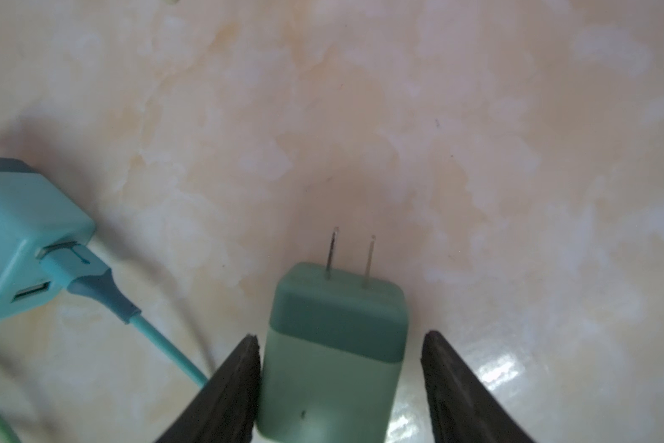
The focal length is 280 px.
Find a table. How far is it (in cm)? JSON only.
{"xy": [517, 122], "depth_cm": 10.2}
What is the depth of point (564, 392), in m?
0.099
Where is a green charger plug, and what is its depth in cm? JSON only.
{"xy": [333, 353], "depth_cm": 7.9}
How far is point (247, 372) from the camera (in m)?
0.080
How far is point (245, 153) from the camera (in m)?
0.113
